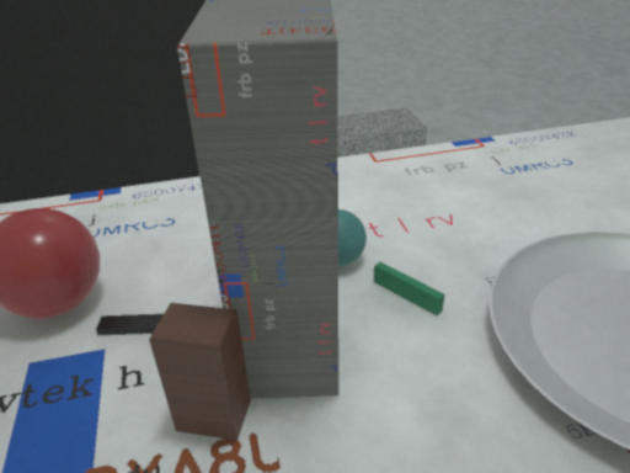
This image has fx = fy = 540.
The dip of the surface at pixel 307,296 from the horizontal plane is 90 degrees.
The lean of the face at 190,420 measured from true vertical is 0 degrees.
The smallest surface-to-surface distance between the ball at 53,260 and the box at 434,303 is 19.0cm.
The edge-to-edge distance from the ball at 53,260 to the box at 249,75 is 10.0cm.
